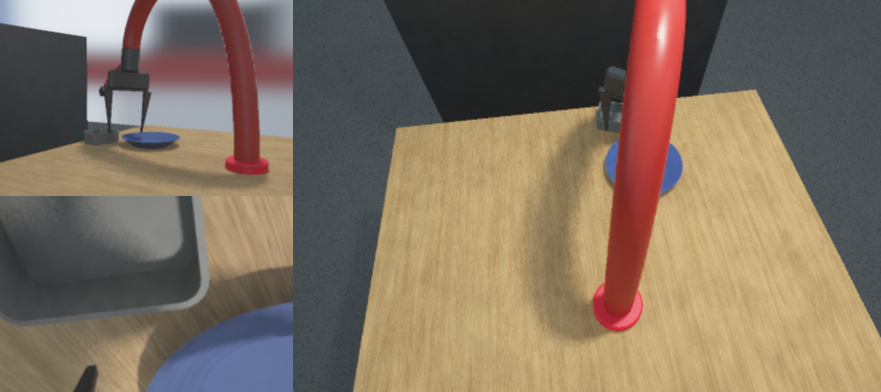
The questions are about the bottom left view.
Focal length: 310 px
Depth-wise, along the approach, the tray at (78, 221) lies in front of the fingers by 1.3 in.
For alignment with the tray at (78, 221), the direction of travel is left.
